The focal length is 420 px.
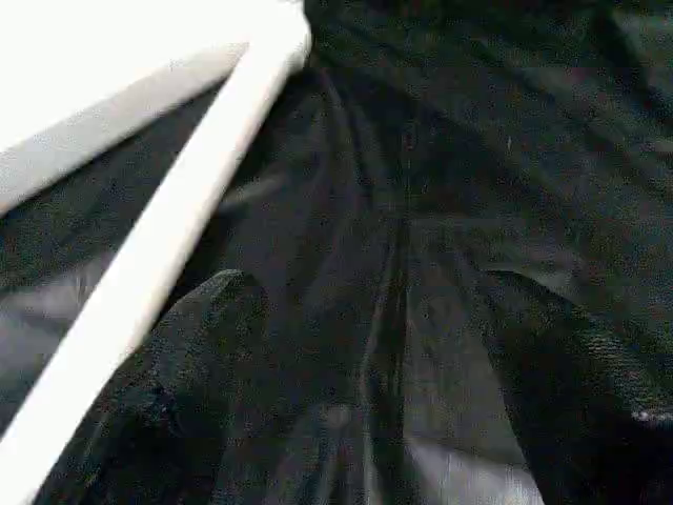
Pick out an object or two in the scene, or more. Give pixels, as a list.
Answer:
- loose leg [174, 216]

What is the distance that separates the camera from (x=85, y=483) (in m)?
0.053
